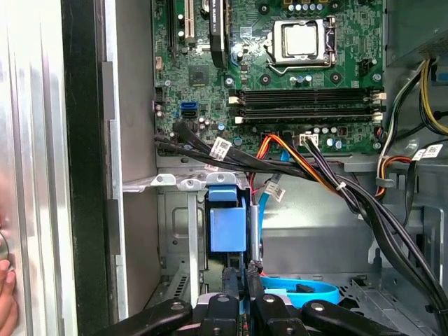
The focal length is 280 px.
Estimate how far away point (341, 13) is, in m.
0.289
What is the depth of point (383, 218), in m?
0.225
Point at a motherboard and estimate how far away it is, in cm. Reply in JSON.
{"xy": [248, 70], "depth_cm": 29.5}
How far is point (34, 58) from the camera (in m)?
0.321
